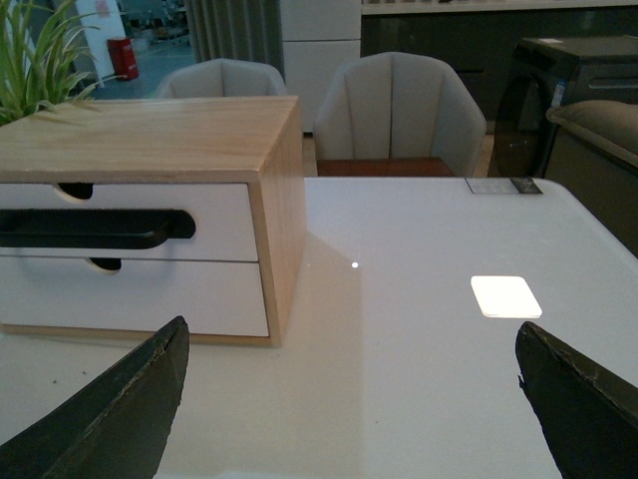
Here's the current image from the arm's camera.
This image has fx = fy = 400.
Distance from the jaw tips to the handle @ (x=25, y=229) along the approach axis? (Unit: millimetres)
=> 235 millimetres
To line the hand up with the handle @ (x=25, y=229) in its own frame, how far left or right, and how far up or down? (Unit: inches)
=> left by 10.7 inches; down by 3.8 inches
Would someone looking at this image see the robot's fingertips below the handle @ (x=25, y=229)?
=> yes
